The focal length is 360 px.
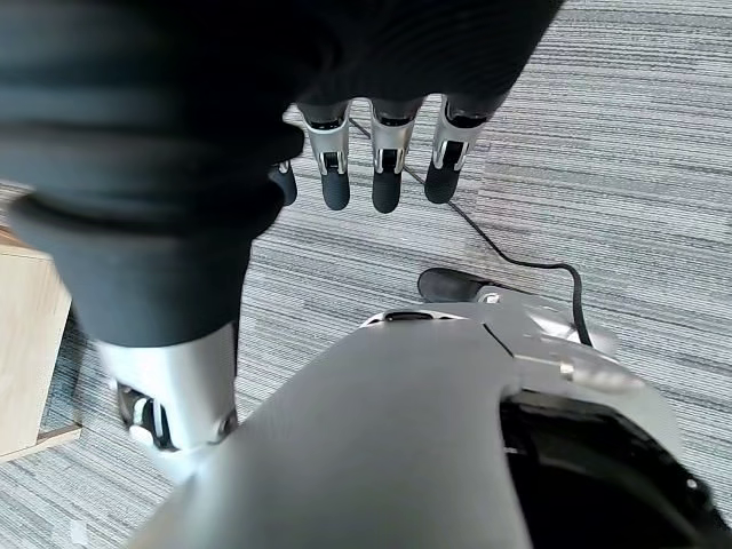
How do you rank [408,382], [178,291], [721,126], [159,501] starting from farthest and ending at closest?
[159,501] → [721,126] → [408,382] → [178,291]

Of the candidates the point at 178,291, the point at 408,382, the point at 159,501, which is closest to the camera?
the point at 178,291

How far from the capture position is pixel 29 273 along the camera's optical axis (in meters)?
0.54

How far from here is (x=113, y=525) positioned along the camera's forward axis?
28.01 inches

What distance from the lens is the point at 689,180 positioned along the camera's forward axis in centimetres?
47.9

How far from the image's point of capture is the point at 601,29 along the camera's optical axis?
506mm

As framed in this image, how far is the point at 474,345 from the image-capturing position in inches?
4.25

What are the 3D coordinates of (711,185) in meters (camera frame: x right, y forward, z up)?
(0.484, 0.471, 0.141)

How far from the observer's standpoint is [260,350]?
62.0 cm

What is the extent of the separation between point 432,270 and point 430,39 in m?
0.48

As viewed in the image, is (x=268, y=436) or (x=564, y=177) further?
(x=564, y=177)

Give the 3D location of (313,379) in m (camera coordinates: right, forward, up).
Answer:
(-0.009, 0.090, -0.022)

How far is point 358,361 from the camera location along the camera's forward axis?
0.314 feet

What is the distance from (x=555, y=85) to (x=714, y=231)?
0.964 ft

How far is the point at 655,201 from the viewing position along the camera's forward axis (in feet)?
1.61

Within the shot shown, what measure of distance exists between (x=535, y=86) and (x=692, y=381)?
0.47m

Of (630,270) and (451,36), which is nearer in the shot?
(451,36)

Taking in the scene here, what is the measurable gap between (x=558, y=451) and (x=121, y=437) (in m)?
0.85

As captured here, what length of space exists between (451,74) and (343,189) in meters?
0.10

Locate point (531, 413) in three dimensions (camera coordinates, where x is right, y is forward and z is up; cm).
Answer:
(4.2, 8.3, -2.8)

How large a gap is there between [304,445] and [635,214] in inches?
23.79

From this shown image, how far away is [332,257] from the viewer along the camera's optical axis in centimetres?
58.7
